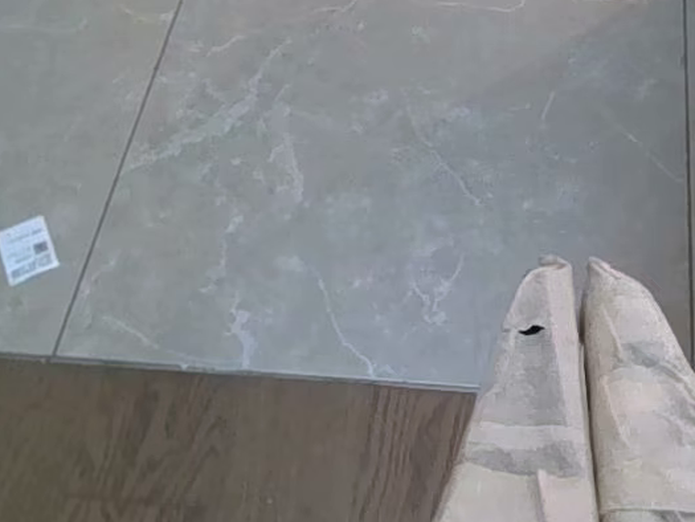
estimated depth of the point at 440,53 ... 1029 millimeters
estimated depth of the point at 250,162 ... 979 millimeters
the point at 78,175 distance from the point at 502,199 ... 460 millimeters
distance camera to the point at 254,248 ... 916 millimeters
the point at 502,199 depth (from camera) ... 903 millimeters
